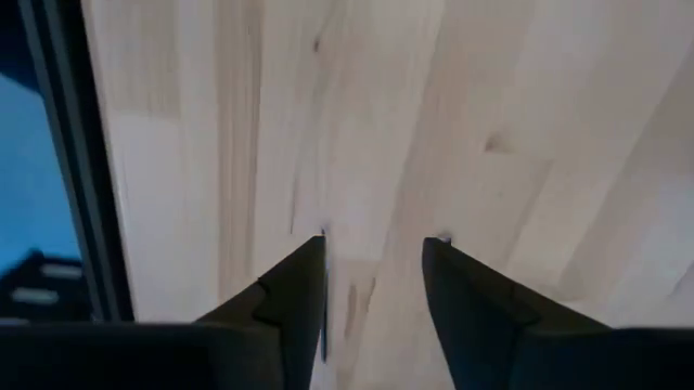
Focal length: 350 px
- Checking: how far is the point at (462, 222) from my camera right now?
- 246 mm
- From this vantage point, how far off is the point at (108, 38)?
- 192 mm
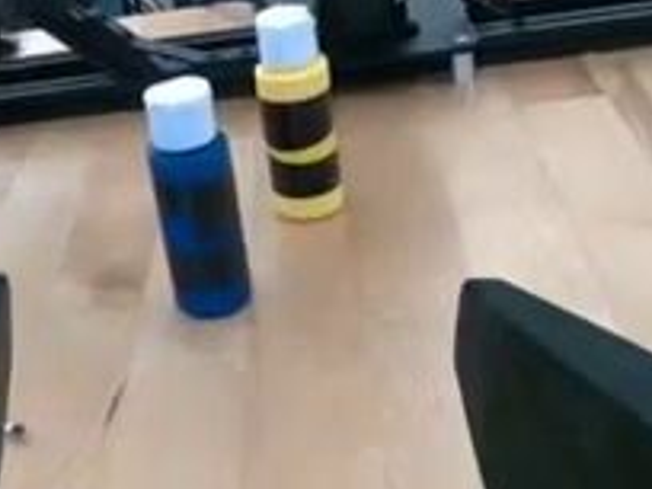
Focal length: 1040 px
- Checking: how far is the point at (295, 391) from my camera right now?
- 399 mm
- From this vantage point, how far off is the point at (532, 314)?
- 99 mm
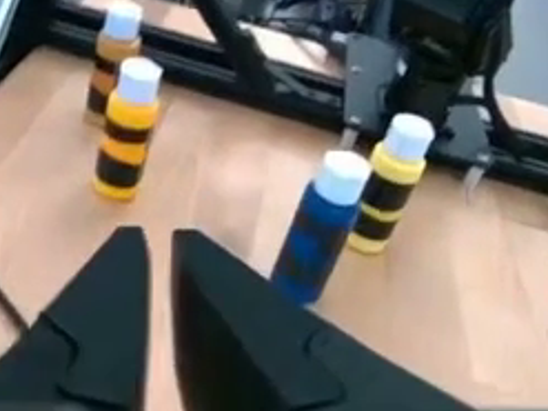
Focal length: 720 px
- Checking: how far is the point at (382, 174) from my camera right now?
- 509 mm
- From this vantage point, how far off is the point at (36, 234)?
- 450 mm
